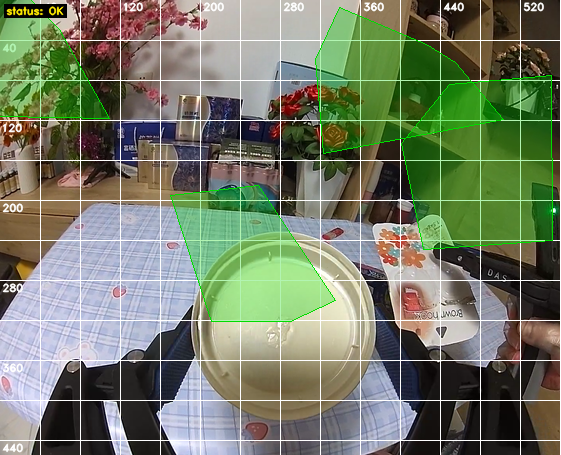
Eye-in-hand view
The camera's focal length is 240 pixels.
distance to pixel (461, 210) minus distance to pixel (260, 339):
68.5 cm
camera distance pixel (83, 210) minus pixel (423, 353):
49.7 cm
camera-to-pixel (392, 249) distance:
26.5 cm
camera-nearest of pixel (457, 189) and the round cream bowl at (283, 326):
the round cream bowl at (283, 326)
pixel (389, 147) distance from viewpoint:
98.8 cm
